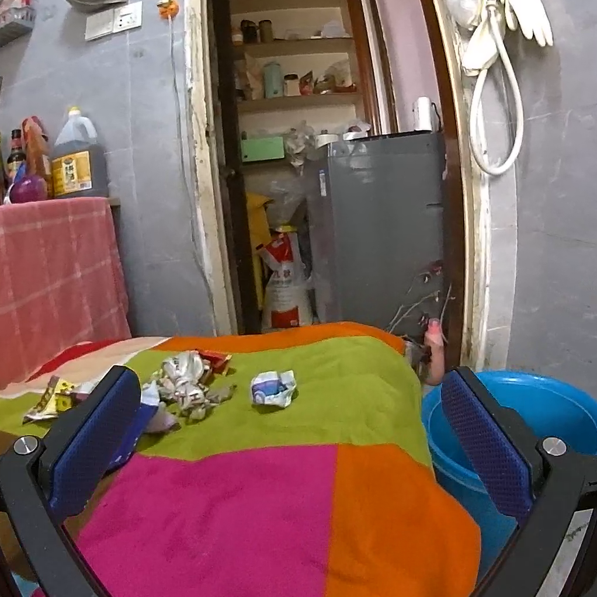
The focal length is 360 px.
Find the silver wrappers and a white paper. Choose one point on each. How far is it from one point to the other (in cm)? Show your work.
Silver wrappers: pixel (189, 386), depth ≈ 32.8 cm
White paper: pixel (273, 388), depth ≈ 31.5 cm
Offset across the image ≈ 8.3 cm
Depth offset = 32.8 - 31.5 = 1.3 cm
Total distance = √(offset across the image² + depth offset²) = √(8.3² + 1.3²) = 8.4 cm
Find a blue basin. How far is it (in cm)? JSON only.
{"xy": [553, 417], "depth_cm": 38.0}
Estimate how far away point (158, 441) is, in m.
0.278
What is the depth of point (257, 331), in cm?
176.9
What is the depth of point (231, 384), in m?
0.365
